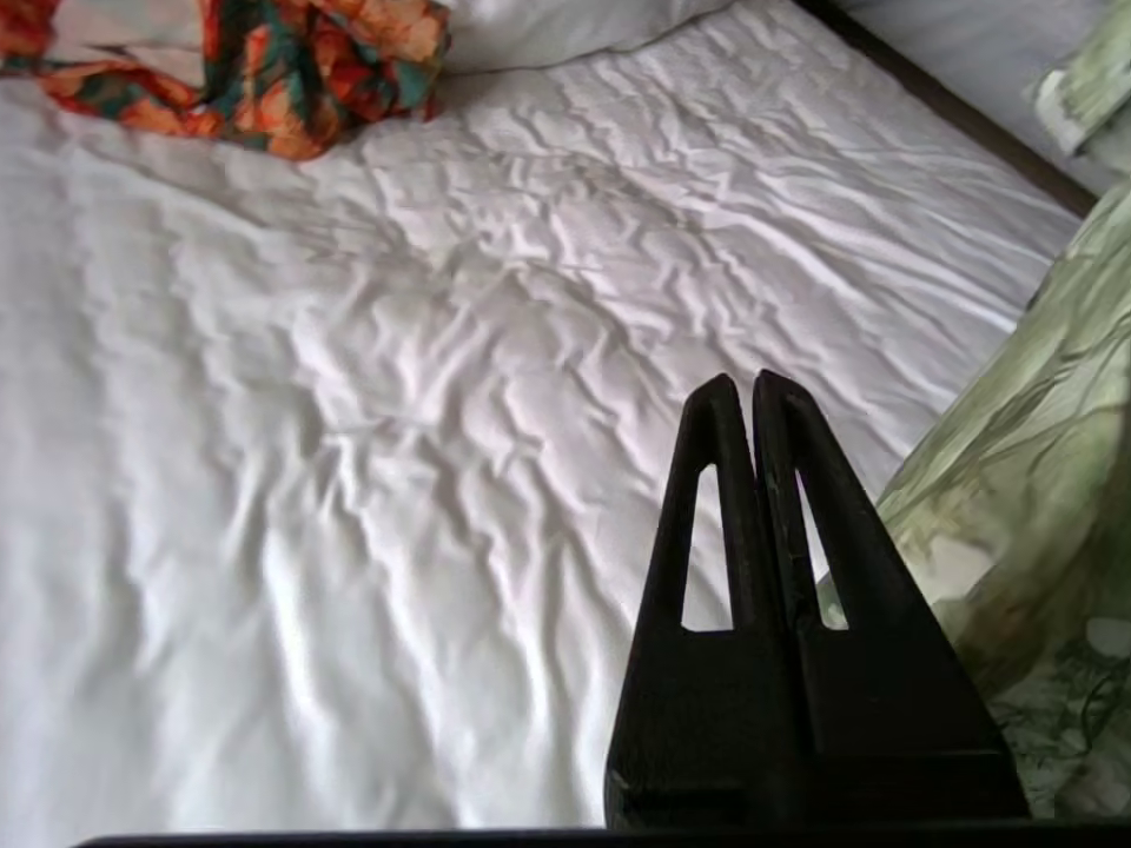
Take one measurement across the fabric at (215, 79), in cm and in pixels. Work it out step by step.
Real size ≈ 38.1 cm
Edges: (37, 79), (435, 79)
Size in pixels = 435 - 37 = 398 px
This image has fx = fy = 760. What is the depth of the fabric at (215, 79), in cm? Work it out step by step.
Distance = focal length · real size / size in pixels = 760 · 38.1 / 398 = 72.8 cm
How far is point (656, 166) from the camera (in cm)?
81.1
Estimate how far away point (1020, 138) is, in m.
1.535
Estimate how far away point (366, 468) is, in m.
0.525
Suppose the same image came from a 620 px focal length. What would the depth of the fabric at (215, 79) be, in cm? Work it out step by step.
Distance = focal length · real size / size in pixels = 620 · 38.1 / 398 = 59.4 cm
